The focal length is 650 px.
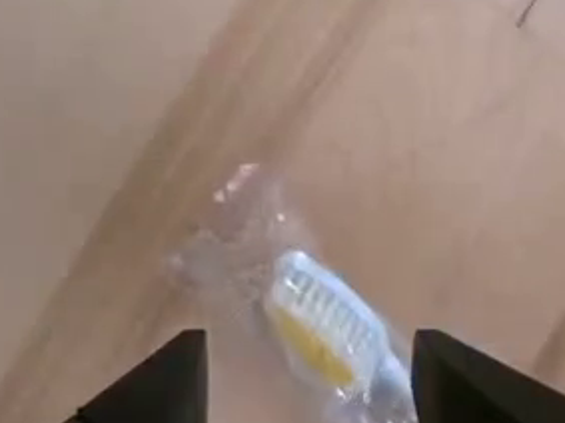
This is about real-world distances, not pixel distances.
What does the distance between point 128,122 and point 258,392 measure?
0.066 metres

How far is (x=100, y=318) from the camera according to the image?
13.9 cm

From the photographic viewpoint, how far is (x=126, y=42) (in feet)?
0.437

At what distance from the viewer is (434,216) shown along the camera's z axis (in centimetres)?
14.5

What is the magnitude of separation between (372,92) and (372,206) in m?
0.024

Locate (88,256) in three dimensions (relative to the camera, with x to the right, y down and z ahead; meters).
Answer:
(-0.042, 0.010, 0.138)

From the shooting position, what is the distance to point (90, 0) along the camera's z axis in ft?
0.432

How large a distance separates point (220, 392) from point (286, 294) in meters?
0.027

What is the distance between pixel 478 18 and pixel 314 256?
61mm

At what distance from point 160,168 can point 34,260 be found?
0.110 ft

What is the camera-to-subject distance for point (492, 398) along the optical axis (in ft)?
0.256

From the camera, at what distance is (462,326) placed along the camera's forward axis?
0.149m

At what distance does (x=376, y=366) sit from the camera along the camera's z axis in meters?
0.147

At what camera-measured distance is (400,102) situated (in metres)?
0.141

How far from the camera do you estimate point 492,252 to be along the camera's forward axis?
0.147 meters

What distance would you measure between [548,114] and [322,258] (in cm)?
5.8

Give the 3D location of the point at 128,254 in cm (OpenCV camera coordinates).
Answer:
(-3.3, 0.9, 13.9)

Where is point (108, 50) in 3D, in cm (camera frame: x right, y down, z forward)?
(-3.6, -3.3, 13.3)
